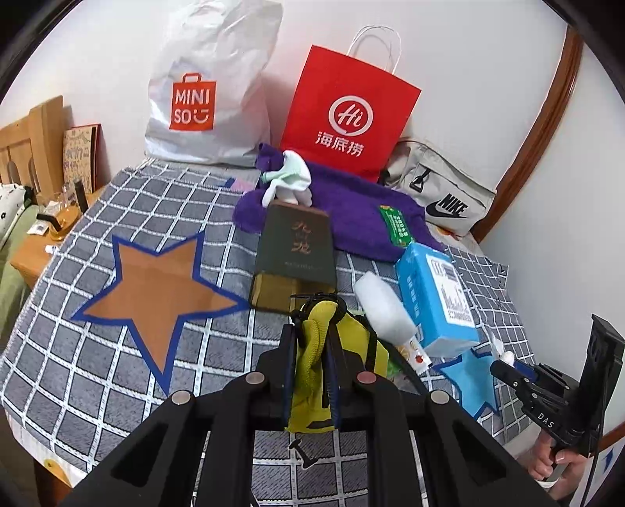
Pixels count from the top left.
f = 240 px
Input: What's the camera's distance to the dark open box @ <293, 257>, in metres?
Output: 0.225 m
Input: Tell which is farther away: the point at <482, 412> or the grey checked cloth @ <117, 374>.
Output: the point at <482, 412>
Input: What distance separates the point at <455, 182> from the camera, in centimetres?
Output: 47.4 cm
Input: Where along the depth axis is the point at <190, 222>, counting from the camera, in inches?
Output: 11.7 in
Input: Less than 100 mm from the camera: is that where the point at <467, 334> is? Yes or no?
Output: no
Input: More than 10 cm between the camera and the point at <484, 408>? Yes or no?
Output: yes
